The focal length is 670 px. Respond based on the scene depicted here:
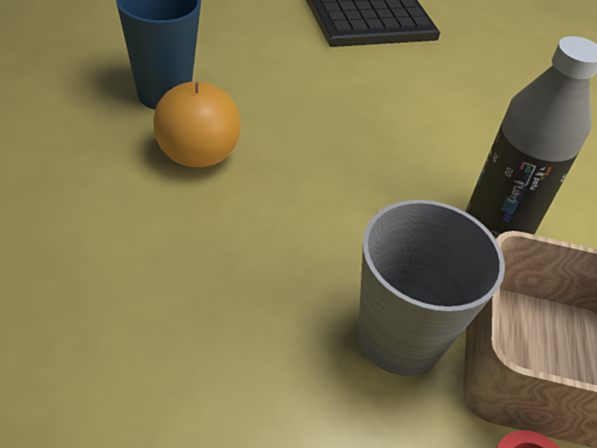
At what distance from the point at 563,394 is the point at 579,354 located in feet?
0.309

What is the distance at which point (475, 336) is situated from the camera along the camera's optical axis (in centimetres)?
46.2

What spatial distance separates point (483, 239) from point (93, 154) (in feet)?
1.112

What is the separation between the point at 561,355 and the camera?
0.487 metres

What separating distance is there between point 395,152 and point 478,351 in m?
0.238

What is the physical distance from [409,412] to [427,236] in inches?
4.68

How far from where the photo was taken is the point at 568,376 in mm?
476

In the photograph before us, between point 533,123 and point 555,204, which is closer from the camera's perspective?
point 533,123

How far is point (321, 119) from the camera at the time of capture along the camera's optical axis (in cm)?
64.7

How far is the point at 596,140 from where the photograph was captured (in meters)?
0.669

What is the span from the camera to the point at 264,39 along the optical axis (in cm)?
72.9

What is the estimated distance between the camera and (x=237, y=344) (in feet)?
1.543

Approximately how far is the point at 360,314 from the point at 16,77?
0.410 meters

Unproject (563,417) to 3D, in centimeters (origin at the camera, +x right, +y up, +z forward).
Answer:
(16.9, -12.3, 42.5)

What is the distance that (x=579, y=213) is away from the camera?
23.42 inches

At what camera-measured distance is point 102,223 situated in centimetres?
53.2

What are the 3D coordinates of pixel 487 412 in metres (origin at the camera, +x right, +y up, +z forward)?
(0.125, -0.125, 0.442)

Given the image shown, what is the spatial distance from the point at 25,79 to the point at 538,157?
46.9 cm

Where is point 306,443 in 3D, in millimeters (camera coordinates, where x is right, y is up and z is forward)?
(5, -139, 427)
